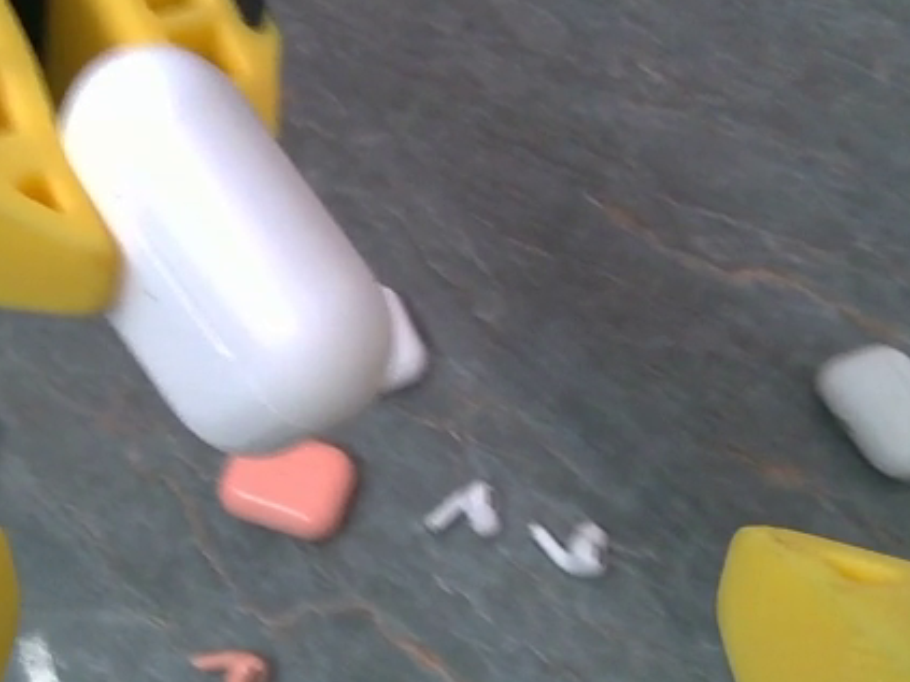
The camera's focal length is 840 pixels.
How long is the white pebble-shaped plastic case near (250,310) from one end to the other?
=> 5.9 centimeters
